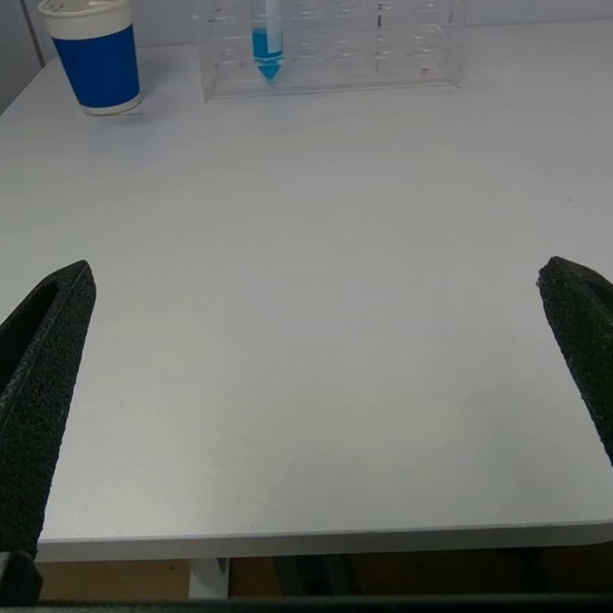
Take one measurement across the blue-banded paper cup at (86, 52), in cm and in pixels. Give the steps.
Actual size ≈ 6.5 cm
Opposite edges: (58, 55), (134, 48)
Size in pixels = √((134 − 58)² + (55 − 48)²) = 76 px
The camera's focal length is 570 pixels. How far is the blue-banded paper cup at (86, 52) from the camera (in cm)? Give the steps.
Distance from the camera = focal length × actual size ÷ size in pixels = 570 × 6.5 ÷ 76 = 48.8 cm
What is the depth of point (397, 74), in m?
0.532
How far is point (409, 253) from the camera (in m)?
0.334
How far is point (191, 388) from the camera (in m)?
0.269
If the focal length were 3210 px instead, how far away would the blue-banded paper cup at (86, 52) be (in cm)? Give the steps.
Distance from the camera = focal length × actual size ÷ size in pixels = 3210 × 6.5 ÷ 76 = 274.5 cm
